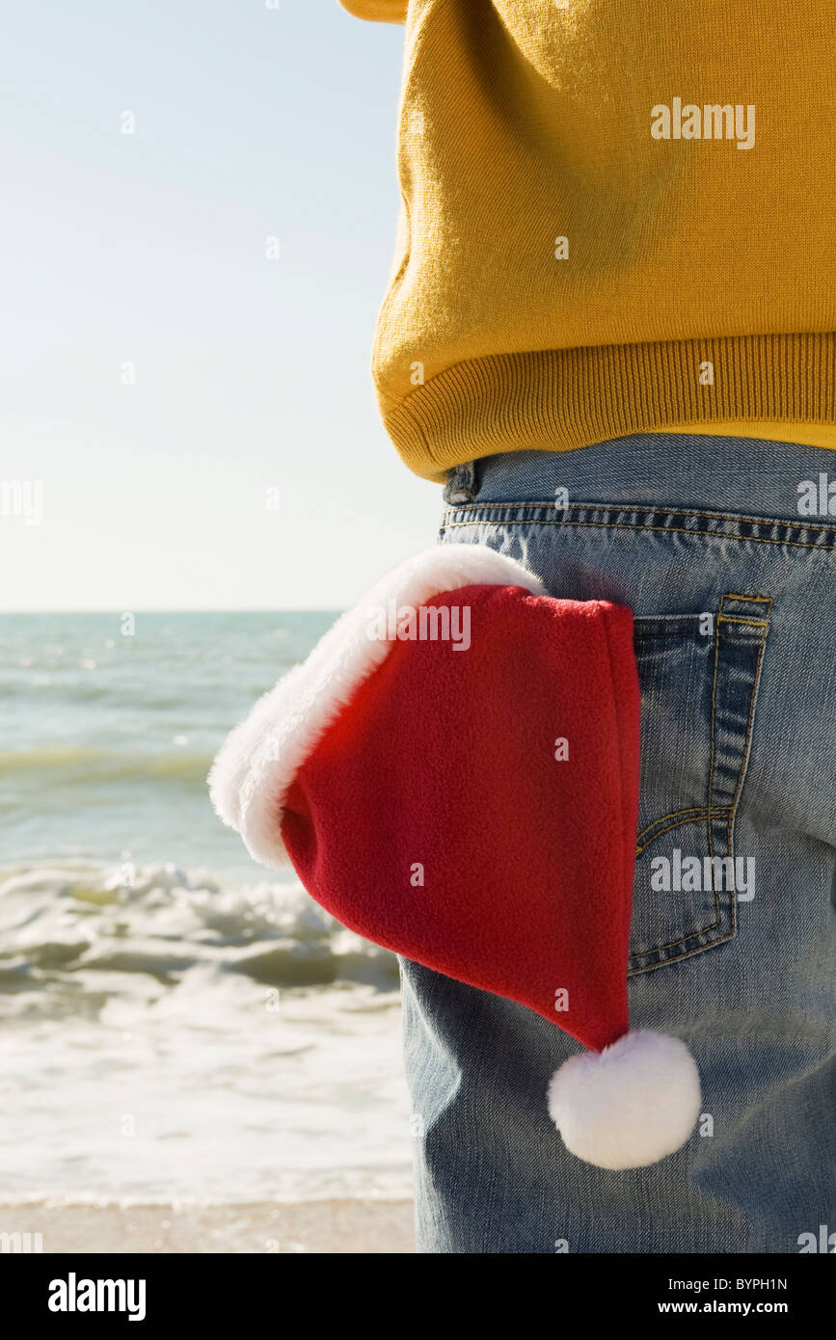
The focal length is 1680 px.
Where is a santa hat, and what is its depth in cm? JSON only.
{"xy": [477, 813], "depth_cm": 73.2}
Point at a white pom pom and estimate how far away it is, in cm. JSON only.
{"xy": [627, 1100], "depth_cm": 72.0}
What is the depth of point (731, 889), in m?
0.736
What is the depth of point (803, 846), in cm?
74.8
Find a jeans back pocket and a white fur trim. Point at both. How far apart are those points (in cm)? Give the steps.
Jeans back pocket: at (693, 776), depth ≈ 73.6 cm
White fur trim: at (330, 691), depth ≈ 75.6 cm
Difference across the image ≈ 16.4 cm
Depth difference = 75.6 - 73.6 = 2.0 cm
Distance = sqrt(difference across the image^2 + depth difference^2) = sqrt(16.4^2 + 2.0^2) = 16.5 cm
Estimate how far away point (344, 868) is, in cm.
74.8
